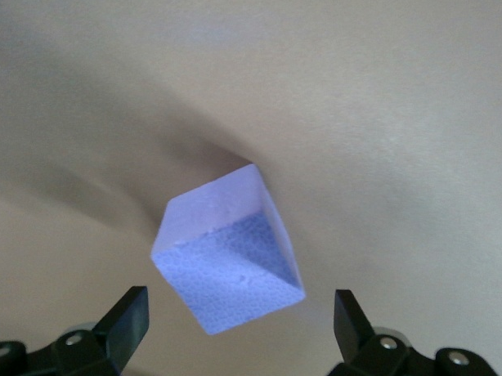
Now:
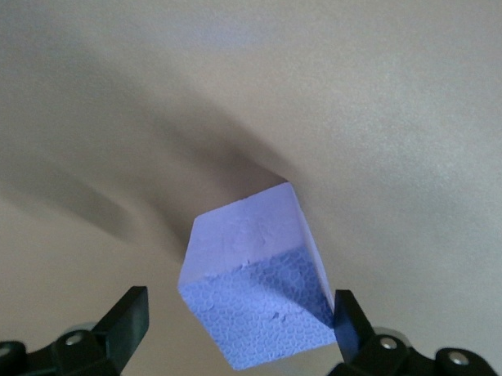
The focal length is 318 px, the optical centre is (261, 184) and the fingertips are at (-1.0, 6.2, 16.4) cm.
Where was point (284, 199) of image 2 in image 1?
[248, 176]
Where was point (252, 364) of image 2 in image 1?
[224, 328]
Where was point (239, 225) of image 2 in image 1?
[207, 201]
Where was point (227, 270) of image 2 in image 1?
[194, 237]
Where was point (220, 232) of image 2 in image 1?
[190, 209]
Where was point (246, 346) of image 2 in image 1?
[217, 310]
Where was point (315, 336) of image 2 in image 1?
[279, 297]
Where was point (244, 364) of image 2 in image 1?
[216, 328]
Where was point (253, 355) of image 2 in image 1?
[224, 318]
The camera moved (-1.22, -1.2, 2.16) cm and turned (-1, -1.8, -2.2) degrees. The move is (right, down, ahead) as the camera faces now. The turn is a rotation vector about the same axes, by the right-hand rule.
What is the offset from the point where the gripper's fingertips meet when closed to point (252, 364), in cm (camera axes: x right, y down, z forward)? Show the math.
Same point in image 1: (224, 328)
Lens distortion: small
Corrected for the turn = (224, 328) rotated by (1, 1.8, 2.2) degrees = (229, 320)
Parallax in y = 320 - 364 = -44 px
Pixels from centre = 320 - 184 = 136 px
Depth = (focal length × move down - pixels from centre × move ahead) / parallax = (318 × (-1.2) - 136 × 2.16) / (-44) = (-381.6 - 293.76) / (-44) = -675.36 / (-44) = 15.3 cm
Right of the camera = (x - centre x) × depth / focal length = (252 - 261) × 15.3 / 318 = -0.4 cm
Down from the camera = (y - centre y) × depth / focal length = (364 - 184) × 15.3 / 318 = 8.7 cm
From the fingertips = (right, down, depth) - fingertips = (-0.4, 8.7, 15.3) - (-1.0, 6.2, 16.4) = (0.6, 2.5, -1.1) cm
Between the fingers? no
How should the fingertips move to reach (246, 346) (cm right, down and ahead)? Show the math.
Same point in image 1: (217, 310)
Lens distortion: small
Corrected for the turn = (217, 310) rotated by (1, 1.8, 2.2) degrees = (223, 302)
Parallax in y = 302 - 346 = -44 px
Pixels from centre = 302 - 184 = 118 px
Depth = (focal length × move down - pixels from centre × move ahead) / parallax = (318 × (-1.2) - 118 × 2.16) / (-44) = (-381.6 - 254.88) / (-44) = -636.48 / (-44) = 14.5 cm
Right of the camera = (x - centre x) × depth / focal length = (246 - 261) × 14.5 / 318 = -0.7 cm
Down from the camera = (y - centre y) × depth / focal length = (346 - 184) × 14.5 / 318 = 7.4 cm
From the fingertips = (right, down, depth) - fingertips = (-0.7, 7.4, 14.5) - (-1.0, 6.2, 16.4) = (0.3, 1.2, -1.9) cm
Between the fingers? maybe
